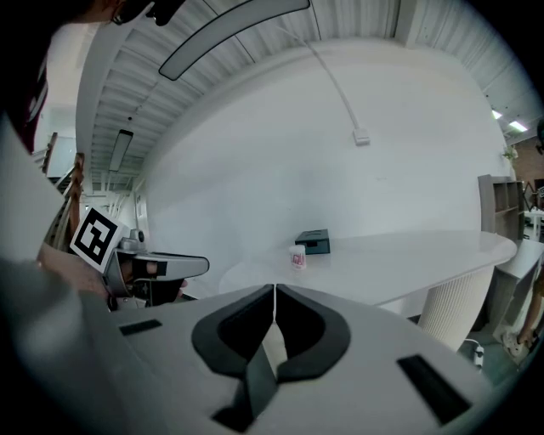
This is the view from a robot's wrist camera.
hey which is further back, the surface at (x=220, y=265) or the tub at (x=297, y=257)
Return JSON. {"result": "surface at (x=220, y=265)"}
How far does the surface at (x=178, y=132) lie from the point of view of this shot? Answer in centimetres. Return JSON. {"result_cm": 123.0}
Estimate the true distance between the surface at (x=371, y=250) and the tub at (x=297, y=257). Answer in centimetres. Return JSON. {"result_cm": 32.2}
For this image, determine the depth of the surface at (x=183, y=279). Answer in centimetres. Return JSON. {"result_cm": 13.8}
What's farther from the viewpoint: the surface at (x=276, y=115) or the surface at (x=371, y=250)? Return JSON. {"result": "surface at (x=276, y=115)"}
